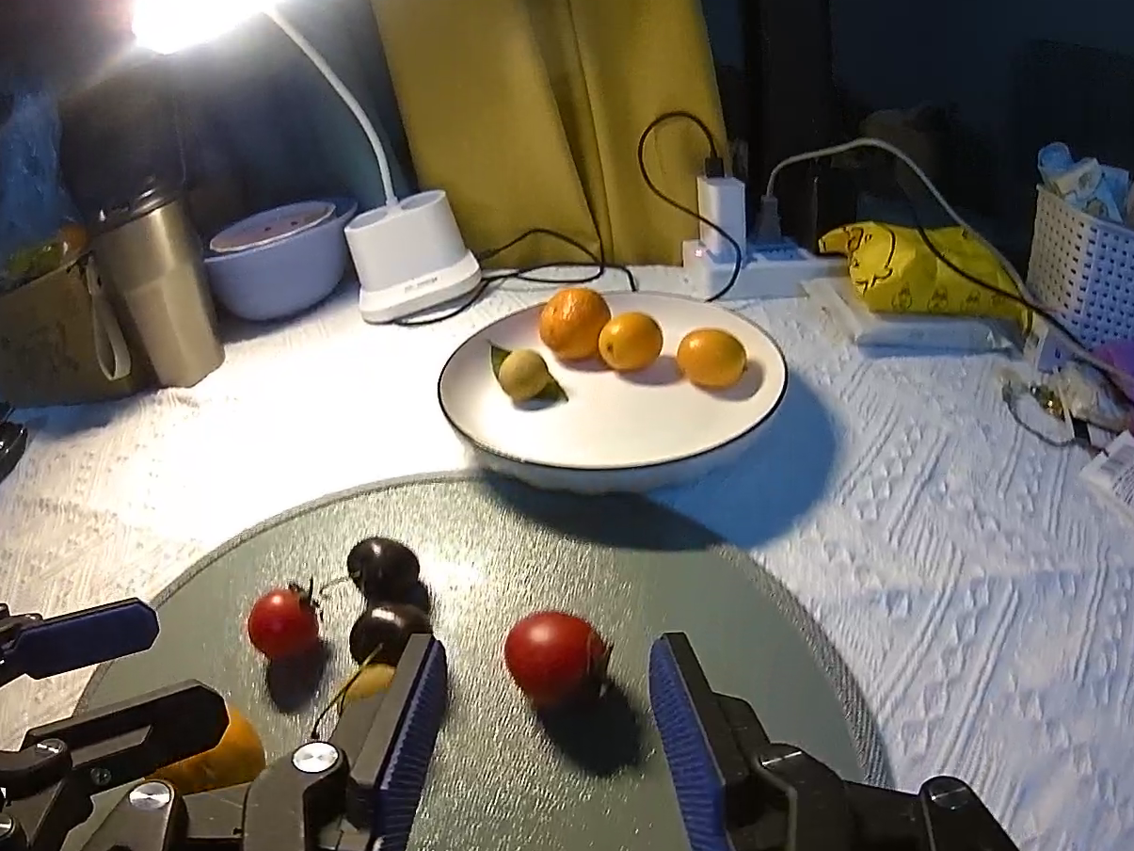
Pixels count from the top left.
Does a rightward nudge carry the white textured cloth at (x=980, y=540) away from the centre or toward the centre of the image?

away from the centre

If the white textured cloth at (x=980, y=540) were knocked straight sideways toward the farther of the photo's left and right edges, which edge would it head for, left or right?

left

